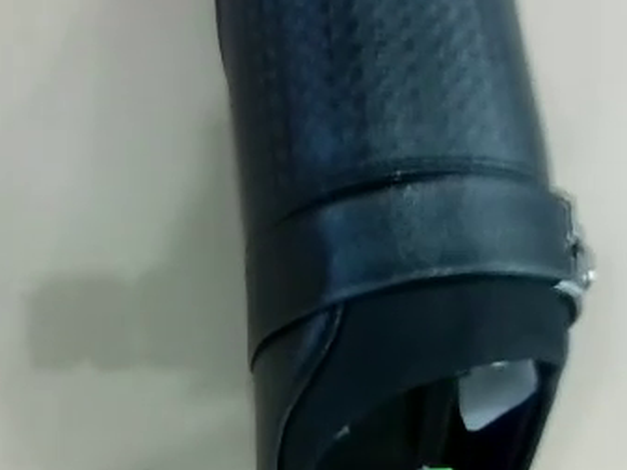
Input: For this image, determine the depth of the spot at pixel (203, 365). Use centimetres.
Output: About 21.7cm
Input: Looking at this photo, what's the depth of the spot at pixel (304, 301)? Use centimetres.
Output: About 13.4cm
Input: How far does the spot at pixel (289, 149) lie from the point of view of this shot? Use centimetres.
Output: About 14.6cm
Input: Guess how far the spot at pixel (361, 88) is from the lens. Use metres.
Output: About 0.143m
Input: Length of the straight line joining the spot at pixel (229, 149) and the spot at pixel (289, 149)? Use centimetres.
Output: About 5.9cm
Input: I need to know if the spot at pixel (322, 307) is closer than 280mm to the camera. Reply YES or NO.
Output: YES
